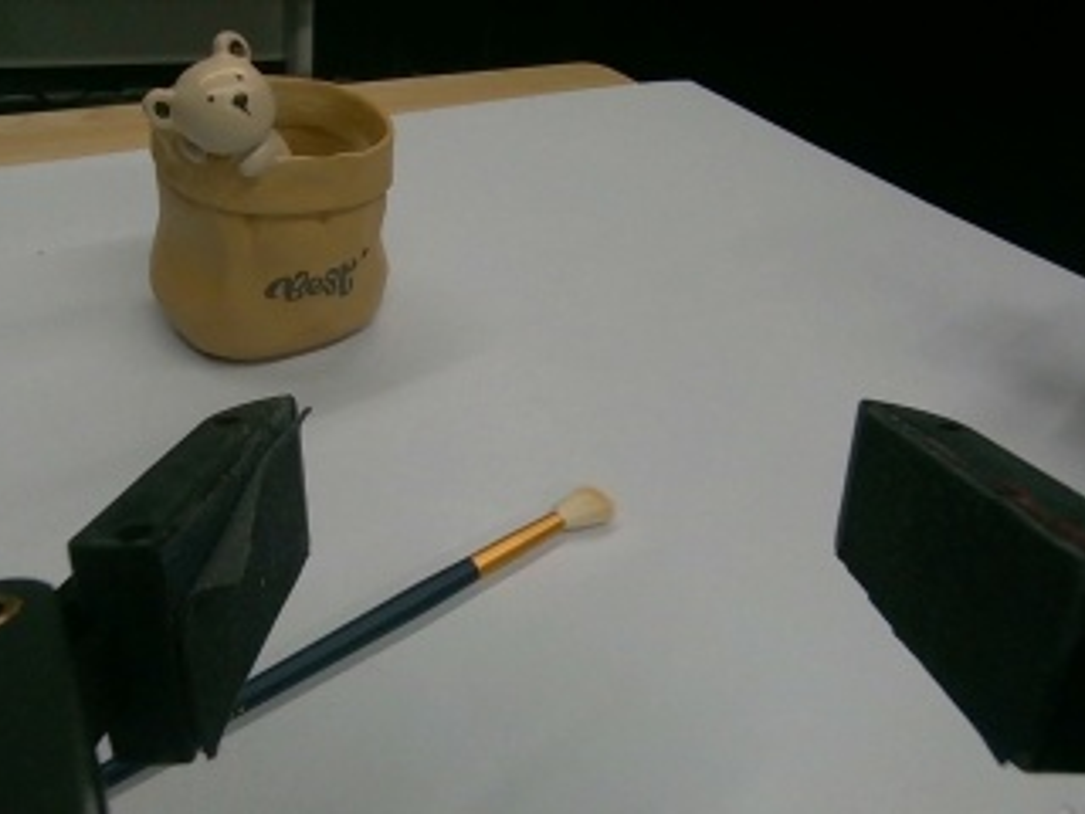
The tan bear cup is roughly 72 millimetres across.
Going straight from the brush located at (584, 510) to the tan bear cup located at (269, 144) covers 149 millimetres.
